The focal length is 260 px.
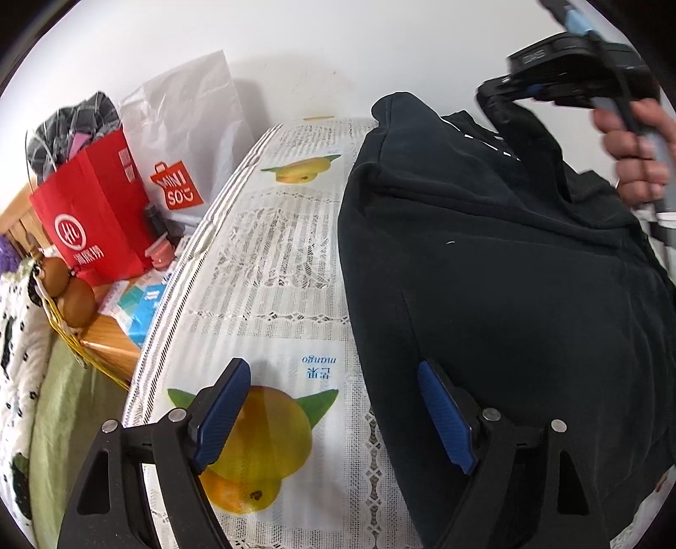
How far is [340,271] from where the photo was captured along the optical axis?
0.553ft

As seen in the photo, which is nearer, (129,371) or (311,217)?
(311,217)

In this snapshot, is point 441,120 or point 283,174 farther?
point 441,120

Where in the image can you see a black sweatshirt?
(486, 274)

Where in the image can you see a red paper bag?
(93, 220)

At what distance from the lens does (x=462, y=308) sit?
13.5 centimetres

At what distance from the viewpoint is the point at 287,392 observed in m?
0.119

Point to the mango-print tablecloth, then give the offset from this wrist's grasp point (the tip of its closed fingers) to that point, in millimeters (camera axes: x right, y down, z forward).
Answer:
(270, 262), offset (-43, -55, 44)

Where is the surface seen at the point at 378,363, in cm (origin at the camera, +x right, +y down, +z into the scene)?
(2.1, 3.4, 12.0)

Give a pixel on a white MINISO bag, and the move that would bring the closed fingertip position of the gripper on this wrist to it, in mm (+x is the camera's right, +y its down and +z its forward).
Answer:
(181,139), offset (-238, -274, 177)

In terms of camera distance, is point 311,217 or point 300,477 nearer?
point 300,477

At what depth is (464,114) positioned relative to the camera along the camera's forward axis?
366 millimetres

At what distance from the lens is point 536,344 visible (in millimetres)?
116

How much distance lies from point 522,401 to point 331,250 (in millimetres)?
153

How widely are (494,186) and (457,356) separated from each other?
194 millimetres

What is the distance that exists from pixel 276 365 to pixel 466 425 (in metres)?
0.094

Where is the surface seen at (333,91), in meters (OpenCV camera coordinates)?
(0.000, -0.366, 0.373)

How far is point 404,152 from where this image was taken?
9.13 inches

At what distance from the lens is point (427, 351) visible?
12.1cm

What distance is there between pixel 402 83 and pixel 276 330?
47.9 cm

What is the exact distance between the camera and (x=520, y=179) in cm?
23.9
